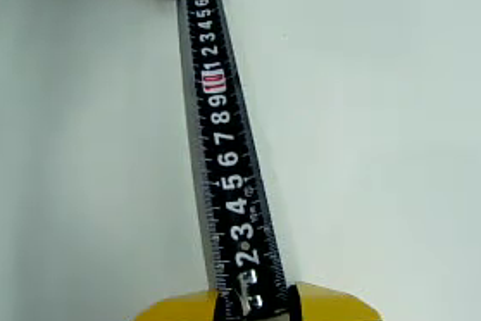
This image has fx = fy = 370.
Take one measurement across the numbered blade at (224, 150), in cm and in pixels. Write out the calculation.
Real size ≈ 2.5 cm
Edges: (193, 157), (252, 144)
Size in the image = √((252 − 193)² + (157 − 144)²) = 60 px
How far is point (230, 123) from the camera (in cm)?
15.5
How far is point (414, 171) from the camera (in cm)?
14.6
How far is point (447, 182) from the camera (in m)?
0.14
